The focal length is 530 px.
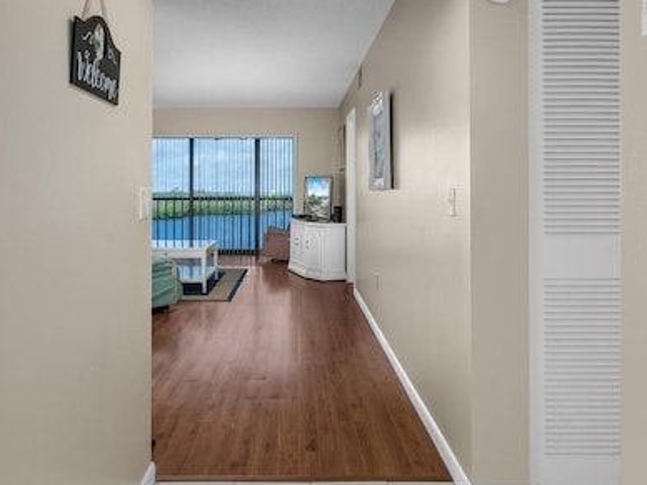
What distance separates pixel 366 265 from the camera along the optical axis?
527 cm

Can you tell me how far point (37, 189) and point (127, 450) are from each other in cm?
113

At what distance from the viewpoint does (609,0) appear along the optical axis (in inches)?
80.5

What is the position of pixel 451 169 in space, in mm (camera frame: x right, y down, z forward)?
(553, -326, 2307)

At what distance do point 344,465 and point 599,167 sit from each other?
164cm

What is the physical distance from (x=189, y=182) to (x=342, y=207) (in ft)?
10.5

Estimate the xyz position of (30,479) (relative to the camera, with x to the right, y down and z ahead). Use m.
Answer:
(-0.66, 0.53, 1.21)

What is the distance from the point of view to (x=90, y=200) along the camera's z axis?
150cm

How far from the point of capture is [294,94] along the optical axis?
277 inches

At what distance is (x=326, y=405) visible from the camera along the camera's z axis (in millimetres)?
3008

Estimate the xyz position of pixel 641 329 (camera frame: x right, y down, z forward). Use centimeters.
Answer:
(70, 19, 122)

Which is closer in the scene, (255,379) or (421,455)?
(421,455)

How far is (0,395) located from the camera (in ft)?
3.52

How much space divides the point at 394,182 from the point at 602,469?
201 centimetres

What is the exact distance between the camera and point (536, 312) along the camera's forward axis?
2142 mm

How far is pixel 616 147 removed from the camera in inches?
82.6

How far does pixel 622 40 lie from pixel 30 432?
165 cm

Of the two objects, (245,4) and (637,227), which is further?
(245,4)

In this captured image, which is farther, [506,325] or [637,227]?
[506,325]

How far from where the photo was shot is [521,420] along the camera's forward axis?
7.04 ft

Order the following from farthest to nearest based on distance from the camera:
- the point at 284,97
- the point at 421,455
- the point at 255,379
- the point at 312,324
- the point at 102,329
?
the point at 284,97 > the point at 312,324 > the point at 255,379 > the point at 421,455 > the point at 102,329

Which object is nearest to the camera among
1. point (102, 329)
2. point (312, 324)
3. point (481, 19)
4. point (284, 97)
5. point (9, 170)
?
point (9, 170)

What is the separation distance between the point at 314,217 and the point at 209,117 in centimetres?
238
